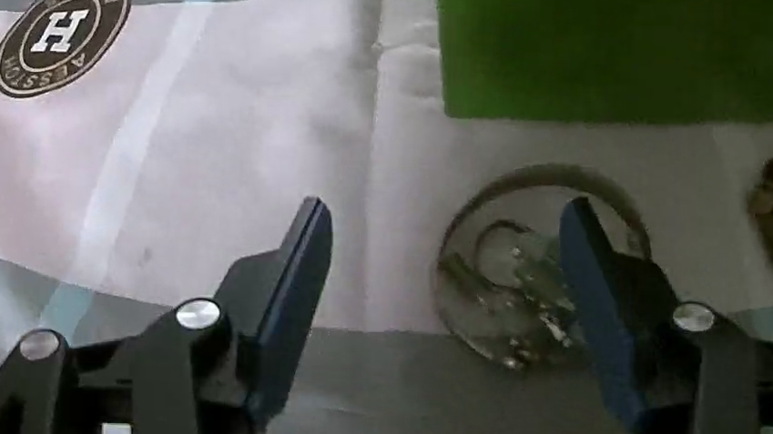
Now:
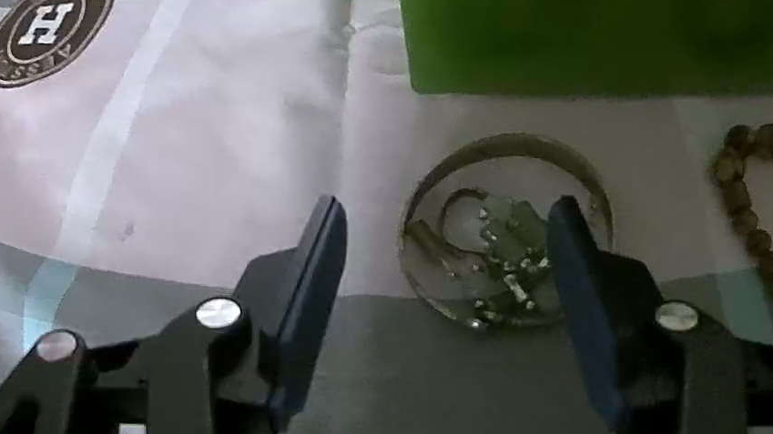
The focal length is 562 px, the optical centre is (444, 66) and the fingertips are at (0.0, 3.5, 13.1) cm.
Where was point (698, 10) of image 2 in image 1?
[736, 36]
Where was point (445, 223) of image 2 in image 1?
[480, 256]
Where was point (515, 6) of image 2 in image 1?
[554, 30]
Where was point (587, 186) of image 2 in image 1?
[625, 219]
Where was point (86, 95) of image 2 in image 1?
[101, 109]
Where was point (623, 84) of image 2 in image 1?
[662, 112]
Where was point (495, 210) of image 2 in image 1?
[531, 247]
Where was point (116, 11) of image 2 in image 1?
[132, 20]
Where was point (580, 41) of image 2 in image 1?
[622, 69]
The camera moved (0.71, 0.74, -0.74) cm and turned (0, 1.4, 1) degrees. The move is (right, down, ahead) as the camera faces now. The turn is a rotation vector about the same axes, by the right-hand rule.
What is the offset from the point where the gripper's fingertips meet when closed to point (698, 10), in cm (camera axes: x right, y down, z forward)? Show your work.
In image 1: (736, 36)
Lens distortion: too large to triangulate
Depth ≈ 15.2 cm
Right of the camera ≈ 7.5 cm
Down from the camera ≈ -1.6 cm
From the fingertips = (right, down, depth) - fingertips = (7.5, -1.6, 15.2) - (0.0, 3.5, 13.1) = (7.5, -5.1, 2.1) cm
Would the fingertips close on that exact spot? no
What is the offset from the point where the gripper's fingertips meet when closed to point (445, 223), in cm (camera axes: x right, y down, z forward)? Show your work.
In image 1: (480, 256)
Lens distortion: too large to triangulate
Depth ≈ 15.7 cm
Right of the camera = (x - centre x) × depth / focal length = (445 - 444) × 15.7 / 562 = 0.0 cm
Down from the camera = (y - centre y) × depth / focal length = (223 - 66) × 15.7 / 562 = 4.4 cm
From the fingertips = (right, down, depth) - fingertips = (0.0, 4.4, 15.7) - (0.0, 3.5, 13.1) = (0.0, 0.9, 2.6) cm
Would the fingertips close on that exact spot? no
